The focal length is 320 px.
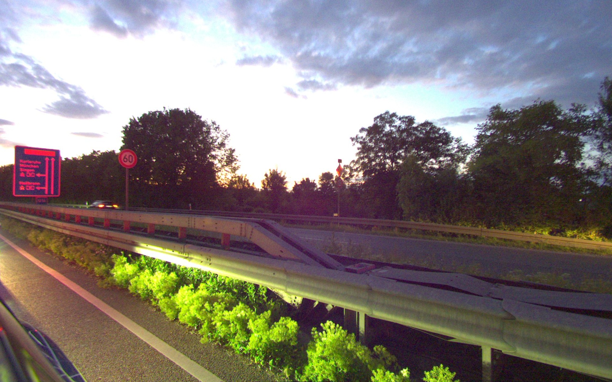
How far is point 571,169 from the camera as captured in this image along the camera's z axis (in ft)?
44.9

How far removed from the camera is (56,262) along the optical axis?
722 centimetres

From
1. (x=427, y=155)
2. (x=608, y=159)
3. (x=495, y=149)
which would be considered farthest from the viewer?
(x=427, y=155)

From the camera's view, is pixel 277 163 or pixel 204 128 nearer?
pixel 204 128

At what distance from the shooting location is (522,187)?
15619 millimetres

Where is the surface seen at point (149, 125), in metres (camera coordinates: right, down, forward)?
(-17.69, -7.30, 36.97)

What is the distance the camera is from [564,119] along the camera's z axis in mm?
13627

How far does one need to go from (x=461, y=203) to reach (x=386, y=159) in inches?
649

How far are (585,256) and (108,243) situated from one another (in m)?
13.2

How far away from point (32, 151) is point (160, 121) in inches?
674

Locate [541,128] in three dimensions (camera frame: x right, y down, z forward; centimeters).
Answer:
(1059, -265, 1401)

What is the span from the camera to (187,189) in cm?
3531

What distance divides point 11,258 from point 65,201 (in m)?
75.0

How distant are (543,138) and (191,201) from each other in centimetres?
3135

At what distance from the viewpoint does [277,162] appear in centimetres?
4321

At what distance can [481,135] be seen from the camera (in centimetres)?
1734

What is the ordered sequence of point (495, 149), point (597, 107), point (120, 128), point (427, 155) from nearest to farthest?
point (597, 107), point (495, 149), point (427, 155), point (120, 128)

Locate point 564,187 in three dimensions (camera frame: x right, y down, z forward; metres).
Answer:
(13.37, -0.09, 16.15)

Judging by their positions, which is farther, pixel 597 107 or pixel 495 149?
pixel 495 149

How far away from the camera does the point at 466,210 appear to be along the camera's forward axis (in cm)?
1690

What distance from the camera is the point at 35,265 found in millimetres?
7044

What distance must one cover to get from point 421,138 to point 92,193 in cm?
5271
